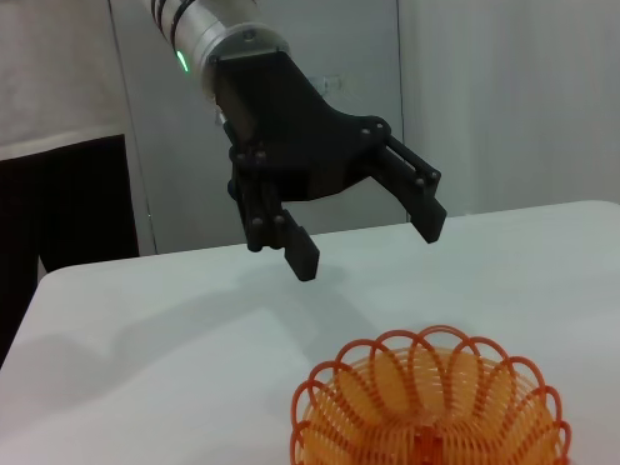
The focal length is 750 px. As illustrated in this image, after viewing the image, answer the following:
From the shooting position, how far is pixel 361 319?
1.980 ft

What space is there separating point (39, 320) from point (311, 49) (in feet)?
3.820

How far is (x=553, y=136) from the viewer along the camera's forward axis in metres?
1.018

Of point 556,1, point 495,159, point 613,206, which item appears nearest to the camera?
point 613,206

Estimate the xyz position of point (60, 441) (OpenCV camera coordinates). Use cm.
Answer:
(-15.3, 12.9, 48.0)

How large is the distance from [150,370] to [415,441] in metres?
0.208

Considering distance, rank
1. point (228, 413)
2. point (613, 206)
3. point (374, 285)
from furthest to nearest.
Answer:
1. point (613, 206)
2. point (374, 285)
3. point (228, 413)

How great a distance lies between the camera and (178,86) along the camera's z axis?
1680mm

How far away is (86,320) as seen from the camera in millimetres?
633

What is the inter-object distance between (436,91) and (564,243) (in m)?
0.808

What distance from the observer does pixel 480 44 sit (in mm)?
1224

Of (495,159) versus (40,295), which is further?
(495,159)

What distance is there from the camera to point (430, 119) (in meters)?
1.541

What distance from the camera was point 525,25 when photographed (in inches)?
41.44

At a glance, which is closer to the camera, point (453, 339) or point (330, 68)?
point (453, 339)

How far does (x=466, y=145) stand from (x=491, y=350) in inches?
33.85

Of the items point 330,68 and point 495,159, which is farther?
point 330,68

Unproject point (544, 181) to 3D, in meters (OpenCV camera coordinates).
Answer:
(0.334, -0.072, 1.065)

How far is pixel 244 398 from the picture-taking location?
0.510m

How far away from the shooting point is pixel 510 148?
116.5 cm

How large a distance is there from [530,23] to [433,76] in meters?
0.454

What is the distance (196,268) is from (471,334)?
0.278 meters

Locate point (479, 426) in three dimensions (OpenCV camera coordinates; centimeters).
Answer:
(10.0, 11.5, 44.3)
